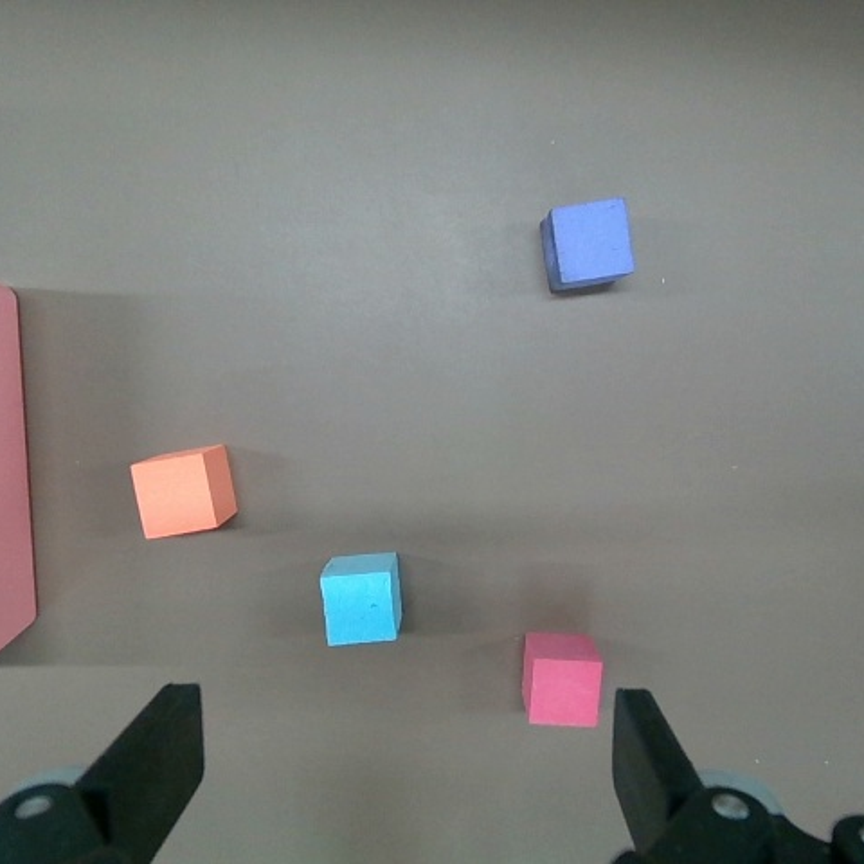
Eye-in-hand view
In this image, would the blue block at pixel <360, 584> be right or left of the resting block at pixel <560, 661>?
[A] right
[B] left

[B] left

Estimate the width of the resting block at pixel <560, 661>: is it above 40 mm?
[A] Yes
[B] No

[A] Yes

